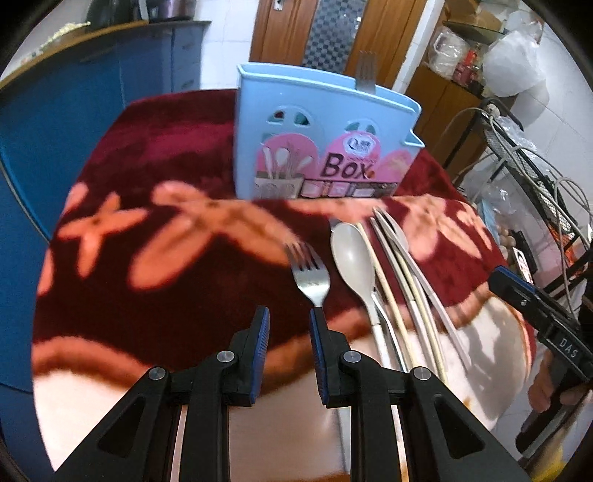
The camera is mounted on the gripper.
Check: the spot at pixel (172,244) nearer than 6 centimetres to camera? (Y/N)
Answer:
N
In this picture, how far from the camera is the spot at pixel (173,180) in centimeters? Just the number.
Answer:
21.0
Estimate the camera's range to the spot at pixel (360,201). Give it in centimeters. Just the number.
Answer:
22.5
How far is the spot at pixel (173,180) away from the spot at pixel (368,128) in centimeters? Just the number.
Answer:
19.6
